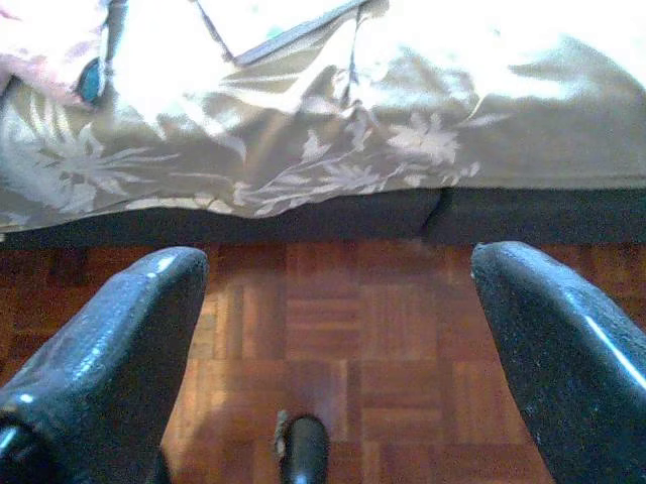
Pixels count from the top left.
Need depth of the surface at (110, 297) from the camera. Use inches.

2.7 in

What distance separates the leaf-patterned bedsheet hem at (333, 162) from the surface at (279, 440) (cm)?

48.8 cm

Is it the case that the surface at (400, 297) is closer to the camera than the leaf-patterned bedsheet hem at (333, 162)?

no

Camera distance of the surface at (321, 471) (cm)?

60.2 cm

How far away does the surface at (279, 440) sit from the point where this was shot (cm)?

64.6 cm

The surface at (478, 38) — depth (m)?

0.285 m

